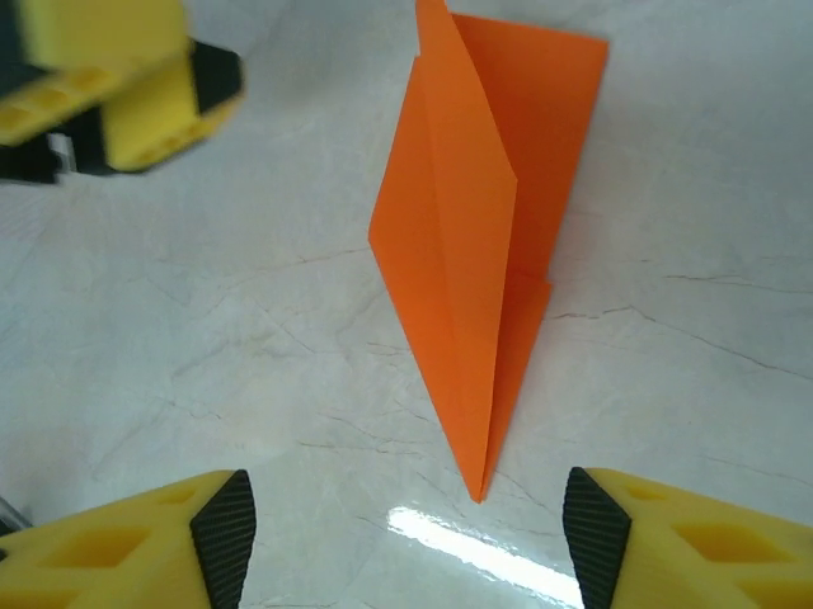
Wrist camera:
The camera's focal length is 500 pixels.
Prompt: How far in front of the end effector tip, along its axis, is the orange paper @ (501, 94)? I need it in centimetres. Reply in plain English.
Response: Depth-wise, along the approach, the orange paper @ (501, 94) lies in front of the fingers by 16.5cm.

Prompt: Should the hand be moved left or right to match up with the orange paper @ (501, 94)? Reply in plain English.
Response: Aligning the TCP with the orange paper @ (501, 94) requires a shift to the right.

